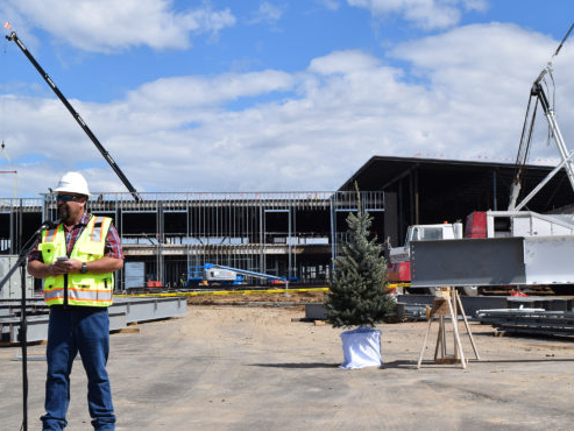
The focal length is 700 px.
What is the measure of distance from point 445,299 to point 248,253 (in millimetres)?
51229

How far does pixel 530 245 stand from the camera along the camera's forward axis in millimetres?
12901

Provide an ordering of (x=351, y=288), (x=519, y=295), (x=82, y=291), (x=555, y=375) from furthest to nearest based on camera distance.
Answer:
(x=519, y=295) → (x=351, y=288) → (x=555, y=375) → (x=82, y=291)

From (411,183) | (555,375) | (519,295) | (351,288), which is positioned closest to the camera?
(555,375)

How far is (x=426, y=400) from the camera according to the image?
28.2ft

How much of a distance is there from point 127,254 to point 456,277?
171 feet

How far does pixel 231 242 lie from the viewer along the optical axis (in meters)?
66.3

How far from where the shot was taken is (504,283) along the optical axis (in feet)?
41.5

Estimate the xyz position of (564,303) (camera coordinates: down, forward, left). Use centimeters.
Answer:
(278, 2228, -877)

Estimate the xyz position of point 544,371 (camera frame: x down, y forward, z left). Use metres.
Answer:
(2.45, 11.11, -4.06)

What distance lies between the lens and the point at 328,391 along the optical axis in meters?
9.51

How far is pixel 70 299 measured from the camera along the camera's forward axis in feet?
18.1

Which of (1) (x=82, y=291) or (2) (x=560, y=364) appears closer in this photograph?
(1) (x=82, y=291)

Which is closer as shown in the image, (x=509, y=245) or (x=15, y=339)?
(x=509, y=245)

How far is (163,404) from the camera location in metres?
8.77

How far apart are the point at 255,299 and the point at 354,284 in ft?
97.9

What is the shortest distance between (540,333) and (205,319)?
551 inches

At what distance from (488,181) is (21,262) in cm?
5083

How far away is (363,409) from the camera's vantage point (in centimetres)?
808

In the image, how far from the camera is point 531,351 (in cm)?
1535

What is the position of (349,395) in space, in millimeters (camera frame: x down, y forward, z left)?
(2343, 9155, -819)

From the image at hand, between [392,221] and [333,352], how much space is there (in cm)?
4657

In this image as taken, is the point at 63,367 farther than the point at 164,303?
No
